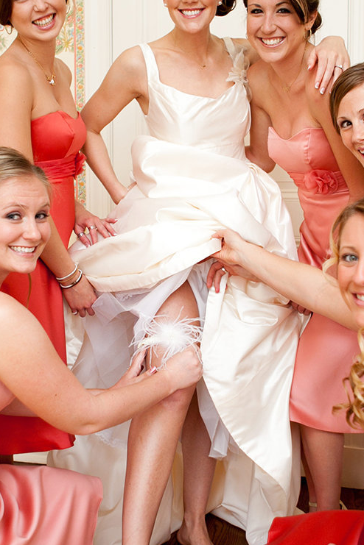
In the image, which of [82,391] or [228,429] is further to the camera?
[228,429]

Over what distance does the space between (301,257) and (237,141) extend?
18.0 inches

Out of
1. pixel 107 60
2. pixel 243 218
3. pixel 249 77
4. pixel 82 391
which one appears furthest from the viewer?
pixel 107 60

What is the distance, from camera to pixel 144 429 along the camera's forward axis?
88.3 inches

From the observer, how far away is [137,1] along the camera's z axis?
3.50m

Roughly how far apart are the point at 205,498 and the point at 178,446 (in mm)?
361

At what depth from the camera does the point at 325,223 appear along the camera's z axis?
252 centimetres

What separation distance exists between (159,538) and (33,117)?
4.75ft

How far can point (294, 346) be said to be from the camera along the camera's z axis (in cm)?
236

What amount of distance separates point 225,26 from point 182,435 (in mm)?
1852

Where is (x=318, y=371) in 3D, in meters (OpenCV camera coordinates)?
(0.41, 0.30, 2.32)

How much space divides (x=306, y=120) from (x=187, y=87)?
0.40 meters

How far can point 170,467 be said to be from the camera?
222 centimetres

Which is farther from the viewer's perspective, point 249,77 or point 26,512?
point 249,77

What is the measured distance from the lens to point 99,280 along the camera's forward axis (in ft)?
7.62

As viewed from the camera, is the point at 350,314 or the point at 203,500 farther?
the point at 203,500

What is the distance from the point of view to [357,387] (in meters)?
1.48

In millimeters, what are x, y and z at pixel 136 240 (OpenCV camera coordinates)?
(-131, -95, 2229)

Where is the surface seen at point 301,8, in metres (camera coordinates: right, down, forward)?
(0.37, -0.81, 2.33)

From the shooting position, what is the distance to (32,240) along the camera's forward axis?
1889mm

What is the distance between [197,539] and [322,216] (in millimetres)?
1128

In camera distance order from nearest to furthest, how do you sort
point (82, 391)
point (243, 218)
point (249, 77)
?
1. point (82, 391)
2. point (243, 218)
3. point (249, 77)

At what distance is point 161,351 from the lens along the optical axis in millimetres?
2163
